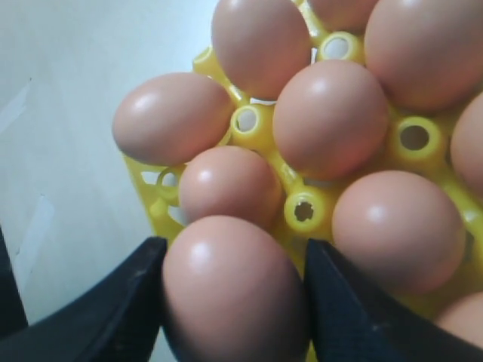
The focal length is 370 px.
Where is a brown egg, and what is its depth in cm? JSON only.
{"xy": [233, 293], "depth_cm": 9.1}
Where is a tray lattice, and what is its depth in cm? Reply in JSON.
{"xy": [306, 210], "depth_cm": 14.7}
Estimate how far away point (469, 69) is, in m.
0.125
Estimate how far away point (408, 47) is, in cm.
12.6
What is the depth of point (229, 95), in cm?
18.0
